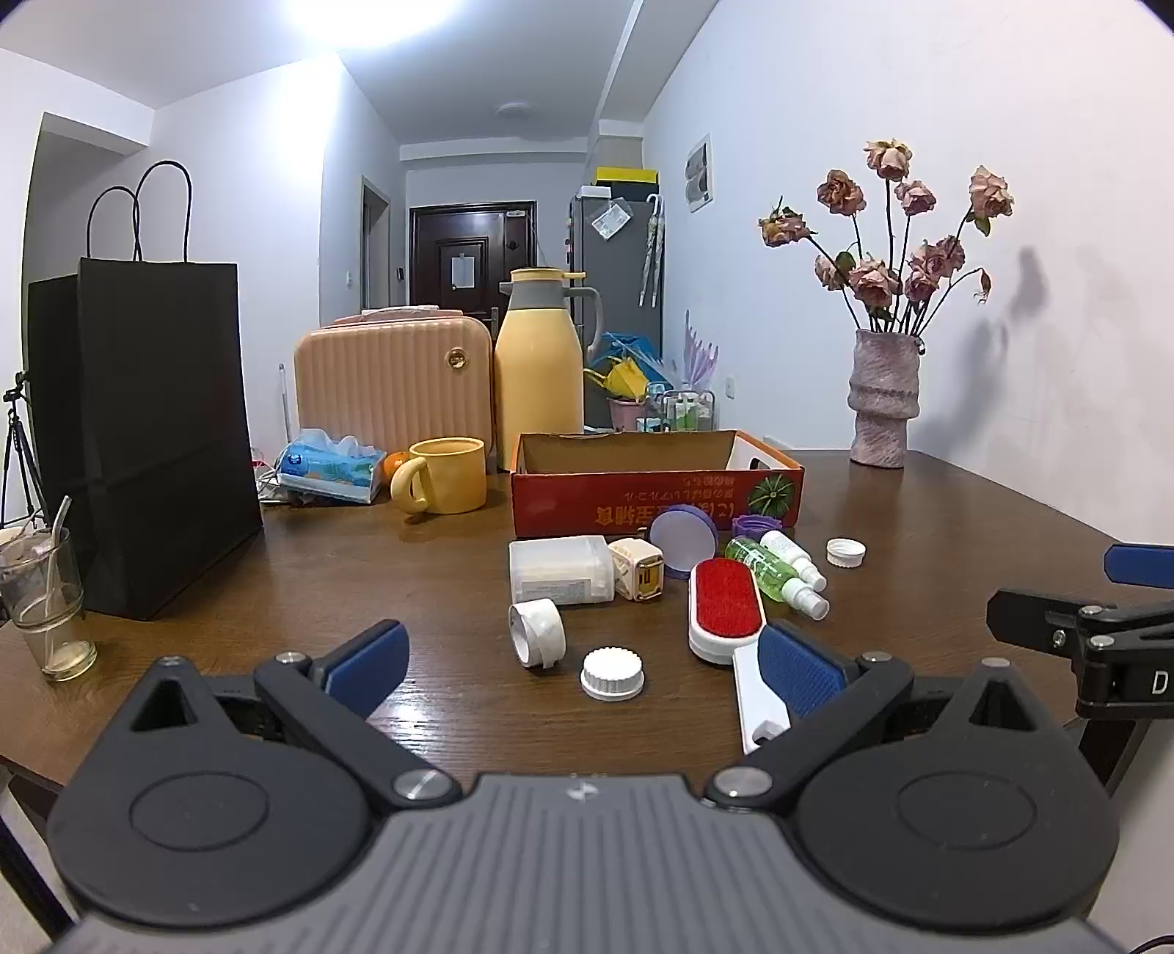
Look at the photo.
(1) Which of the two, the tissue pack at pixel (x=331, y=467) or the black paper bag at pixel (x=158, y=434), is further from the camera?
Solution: tissue pack
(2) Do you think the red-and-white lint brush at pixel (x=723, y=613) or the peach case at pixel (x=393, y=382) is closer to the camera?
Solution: red-and-white lint brush
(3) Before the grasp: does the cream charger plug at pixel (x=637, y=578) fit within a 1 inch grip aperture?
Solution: No.
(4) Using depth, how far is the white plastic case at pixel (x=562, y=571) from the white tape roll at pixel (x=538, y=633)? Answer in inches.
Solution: 3.7
